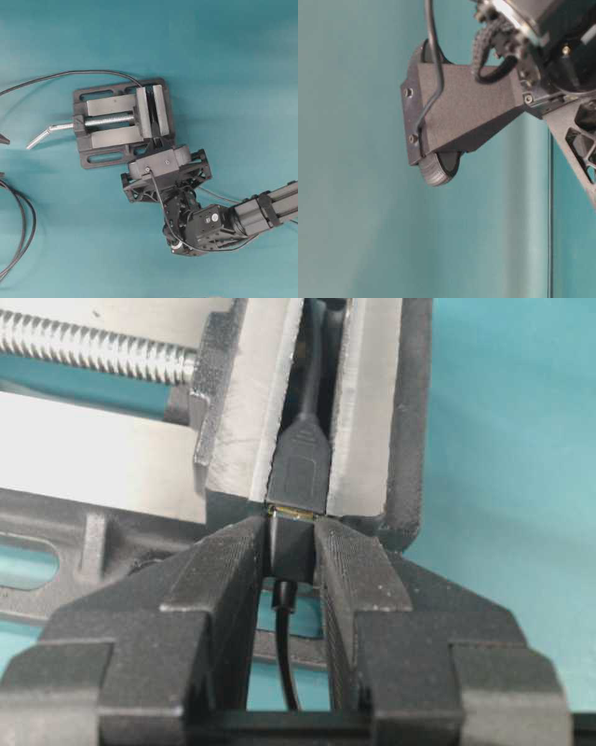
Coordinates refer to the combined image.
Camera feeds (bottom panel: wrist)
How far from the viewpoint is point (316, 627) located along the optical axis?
0.22m

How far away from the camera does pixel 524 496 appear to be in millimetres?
257

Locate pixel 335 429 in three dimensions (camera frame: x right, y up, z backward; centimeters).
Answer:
(1.3, 3.1, -18.8)

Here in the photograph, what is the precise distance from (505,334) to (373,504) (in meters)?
0.17

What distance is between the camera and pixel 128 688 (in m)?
0.07

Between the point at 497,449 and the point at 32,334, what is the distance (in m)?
0.19

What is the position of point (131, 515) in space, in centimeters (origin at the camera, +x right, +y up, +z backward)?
(-5.2, 0.5, -19.4)

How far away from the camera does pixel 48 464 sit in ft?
0.63

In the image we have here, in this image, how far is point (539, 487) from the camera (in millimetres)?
260

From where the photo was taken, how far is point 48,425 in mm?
198

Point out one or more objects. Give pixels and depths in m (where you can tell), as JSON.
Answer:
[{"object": "USB cable", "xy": [290, 555]}, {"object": "fixed female connector", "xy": [299, 473], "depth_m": 0.179}]

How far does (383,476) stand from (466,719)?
0.12m

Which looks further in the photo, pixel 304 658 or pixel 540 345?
pixel 540 345

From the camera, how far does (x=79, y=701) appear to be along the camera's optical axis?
71 millimetres

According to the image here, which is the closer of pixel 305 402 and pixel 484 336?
pixel 305 402

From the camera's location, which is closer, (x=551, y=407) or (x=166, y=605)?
(x=166, y=605)

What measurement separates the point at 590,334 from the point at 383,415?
0.18 m

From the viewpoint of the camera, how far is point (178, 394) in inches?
8.66
